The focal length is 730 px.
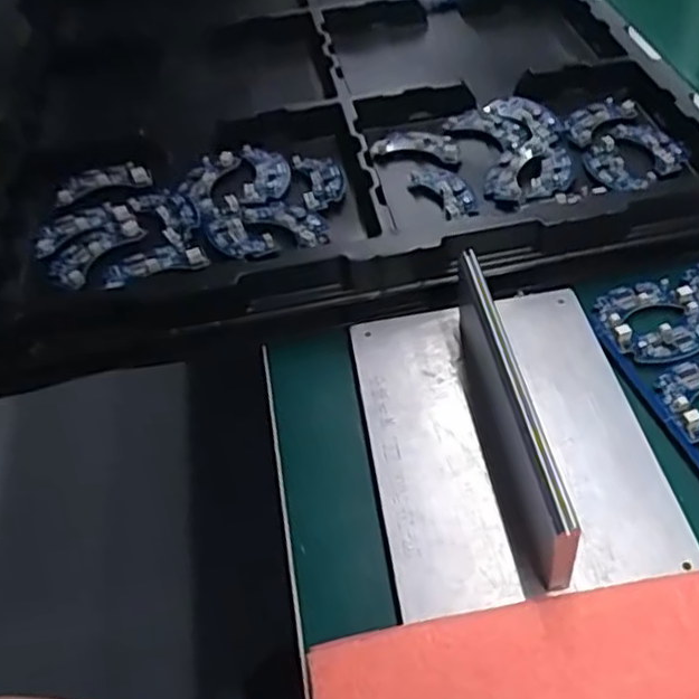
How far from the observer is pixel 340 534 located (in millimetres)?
365

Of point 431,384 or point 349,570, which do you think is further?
point 431,384

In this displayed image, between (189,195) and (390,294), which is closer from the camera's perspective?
(390,294)

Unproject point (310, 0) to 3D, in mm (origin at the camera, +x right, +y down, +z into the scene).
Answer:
(-33, -319, 686)

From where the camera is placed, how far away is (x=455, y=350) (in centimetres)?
42.2

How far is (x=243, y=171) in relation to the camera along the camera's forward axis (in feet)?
1.745

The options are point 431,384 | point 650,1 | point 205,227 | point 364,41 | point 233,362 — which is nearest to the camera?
point 431,384

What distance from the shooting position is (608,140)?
0.512m

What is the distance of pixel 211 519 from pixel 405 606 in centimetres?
23.8

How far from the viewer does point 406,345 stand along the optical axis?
0.425m

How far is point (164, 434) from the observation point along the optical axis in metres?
0.482

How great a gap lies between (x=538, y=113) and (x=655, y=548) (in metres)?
0.352

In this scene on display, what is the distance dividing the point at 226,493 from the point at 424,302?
7.57 inches

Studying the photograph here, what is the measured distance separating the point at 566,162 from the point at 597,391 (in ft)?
0.654

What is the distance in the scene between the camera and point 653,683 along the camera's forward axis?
27.5cm

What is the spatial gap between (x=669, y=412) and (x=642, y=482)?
0.186 ft

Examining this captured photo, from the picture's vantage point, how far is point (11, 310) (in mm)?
434

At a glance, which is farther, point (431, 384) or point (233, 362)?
point (233, 362)

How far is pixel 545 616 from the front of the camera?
0.965 ft

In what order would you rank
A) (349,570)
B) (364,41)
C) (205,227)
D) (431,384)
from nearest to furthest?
(349,570) → (431,384) → (205,227) → (364,41)

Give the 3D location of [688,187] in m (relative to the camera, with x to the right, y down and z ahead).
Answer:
(0.213, -0.103, 0.438)

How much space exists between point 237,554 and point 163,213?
0.792ft

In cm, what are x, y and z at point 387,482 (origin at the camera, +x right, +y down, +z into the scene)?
(2.0, 6.7, 36.7)
